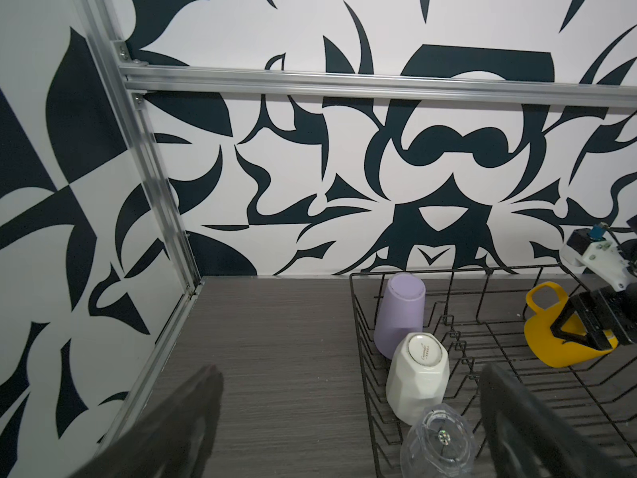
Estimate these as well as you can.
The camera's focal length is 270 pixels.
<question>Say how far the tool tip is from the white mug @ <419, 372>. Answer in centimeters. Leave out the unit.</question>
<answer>28.0</answer>
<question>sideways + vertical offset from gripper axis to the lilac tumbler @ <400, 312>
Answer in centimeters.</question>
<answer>right by 8.6; down by 20.7</answer>
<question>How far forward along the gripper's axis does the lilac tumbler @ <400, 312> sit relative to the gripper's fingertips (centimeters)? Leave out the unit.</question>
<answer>25.4</answer>
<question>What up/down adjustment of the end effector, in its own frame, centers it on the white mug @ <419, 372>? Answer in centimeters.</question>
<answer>down by 21.1</answer>
